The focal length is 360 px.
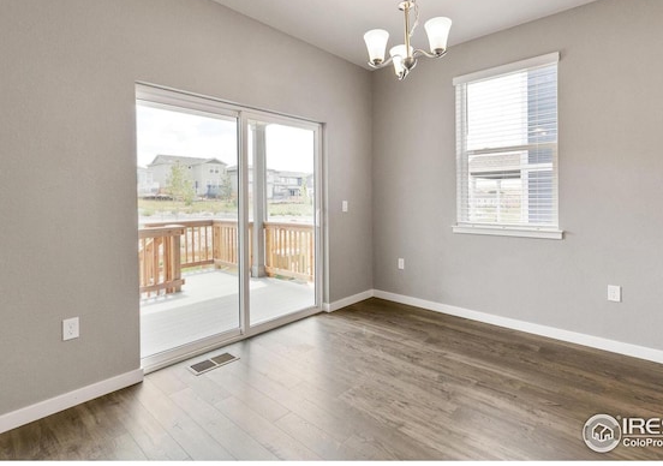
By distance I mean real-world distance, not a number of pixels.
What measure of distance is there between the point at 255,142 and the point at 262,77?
57 cm

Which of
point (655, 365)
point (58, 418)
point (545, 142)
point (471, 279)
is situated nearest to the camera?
point (58, 418)

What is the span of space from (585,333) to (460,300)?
1097mm

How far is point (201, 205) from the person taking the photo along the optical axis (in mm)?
2980

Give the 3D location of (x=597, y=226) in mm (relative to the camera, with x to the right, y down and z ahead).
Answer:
(2170, -56, 2840)

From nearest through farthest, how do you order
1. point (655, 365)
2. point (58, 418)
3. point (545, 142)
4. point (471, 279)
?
1. point (58, 418)
2. point (655, 365)
3. point (545, 142)
4. point (471, 279)

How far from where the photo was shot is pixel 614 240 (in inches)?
109

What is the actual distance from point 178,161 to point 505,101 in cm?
294

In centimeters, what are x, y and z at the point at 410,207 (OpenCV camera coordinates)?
(90, -30, 406)

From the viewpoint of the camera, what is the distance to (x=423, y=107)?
3.82 m

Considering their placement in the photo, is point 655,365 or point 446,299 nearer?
point 655,365

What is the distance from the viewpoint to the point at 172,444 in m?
1.88

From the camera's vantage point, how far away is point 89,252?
7.59 feet

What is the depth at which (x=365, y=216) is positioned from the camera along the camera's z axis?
4.37m

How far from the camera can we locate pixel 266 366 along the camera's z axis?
271 centimetres

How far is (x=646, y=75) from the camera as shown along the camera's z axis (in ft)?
8.33

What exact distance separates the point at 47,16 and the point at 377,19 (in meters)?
2.33

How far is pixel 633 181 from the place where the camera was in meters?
2.65

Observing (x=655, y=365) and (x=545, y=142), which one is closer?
(x=655, y=365)

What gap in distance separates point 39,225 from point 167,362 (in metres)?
1.28

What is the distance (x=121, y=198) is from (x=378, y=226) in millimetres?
2789

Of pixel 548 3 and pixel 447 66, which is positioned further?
pixel 447 66

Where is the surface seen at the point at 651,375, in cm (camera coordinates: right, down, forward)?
(222, 99, 245)
